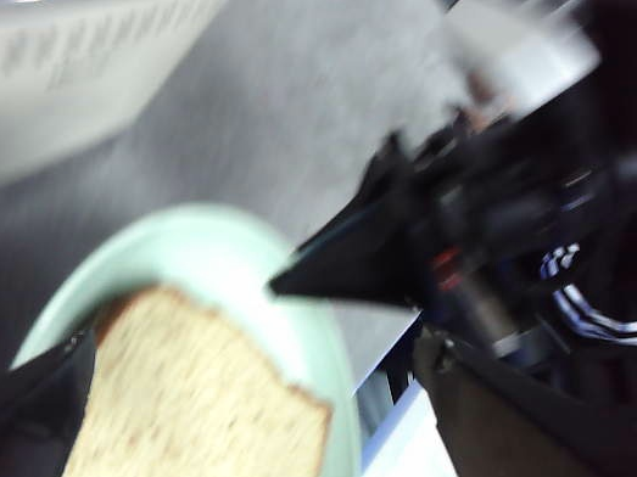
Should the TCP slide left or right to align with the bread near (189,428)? left
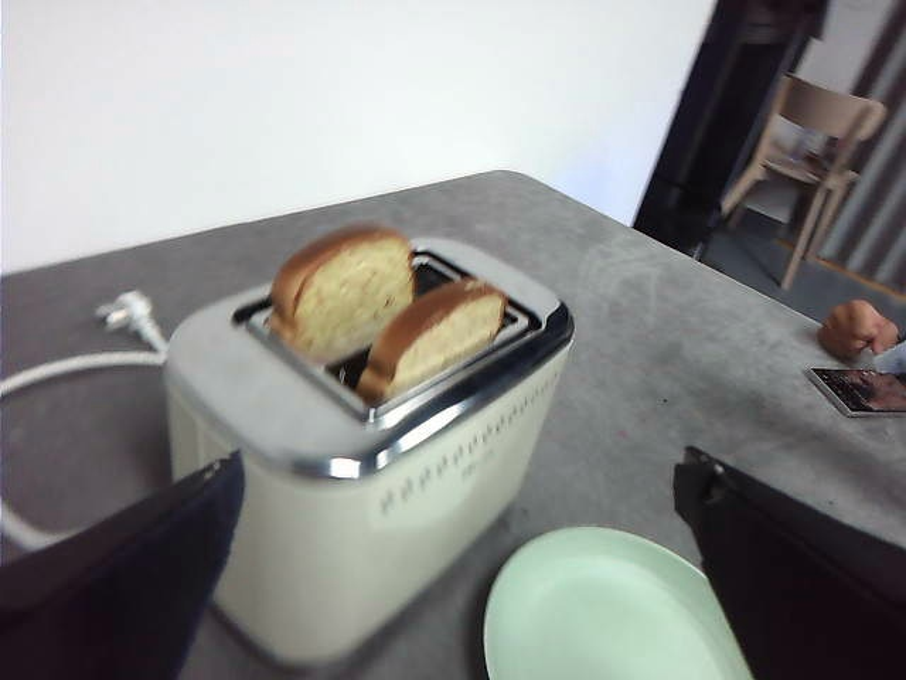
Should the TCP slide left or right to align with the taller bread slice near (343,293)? left
